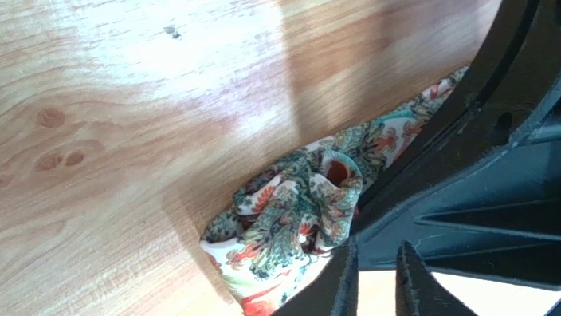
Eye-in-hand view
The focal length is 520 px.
the spot at pixel x=362, y=64 distance from lens = 17.1 centimeters
the spot at pixel x=433, y=189 distance from lens = 14.1 centimeters
the spot at pixel x=448, y=302 distance from lens = 9.1 centimeters
